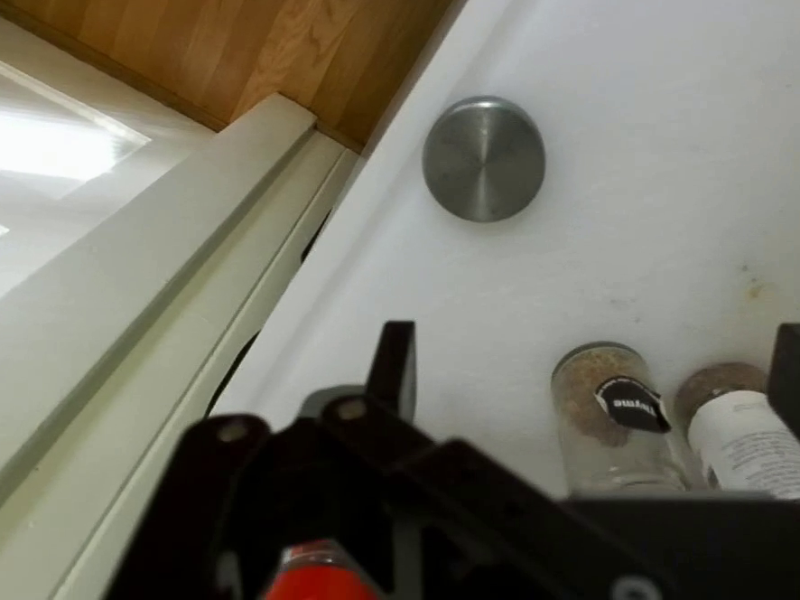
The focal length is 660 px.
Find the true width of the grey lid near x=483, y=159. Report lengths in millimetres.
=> 43 millimetres.
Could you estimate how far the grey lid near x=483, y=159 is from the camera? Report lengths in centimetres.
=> 23.2 centimetres.
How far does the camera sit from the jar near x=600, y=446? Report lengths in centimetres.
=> 21.2 centimetres.
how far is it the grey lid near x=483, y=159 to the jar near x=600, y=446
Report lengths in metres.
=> 0.104 metres.
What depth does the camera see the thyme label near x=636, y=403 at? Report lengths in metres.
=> 0.239 metres.
